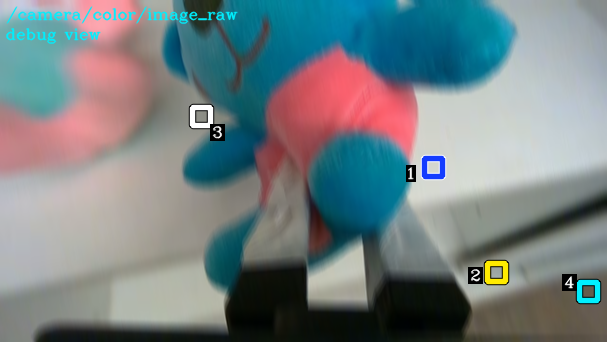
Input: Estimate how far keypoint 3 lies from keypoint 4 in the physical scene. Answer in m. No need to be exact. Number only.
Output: 1.12
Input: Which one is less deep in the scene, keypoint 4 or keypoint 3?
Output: keypoint 3
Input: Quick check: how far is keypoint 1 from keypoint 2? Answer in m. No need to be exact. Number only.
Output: 0.64
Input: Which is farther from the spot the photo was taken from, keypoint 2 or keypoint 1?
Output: keypoint 2
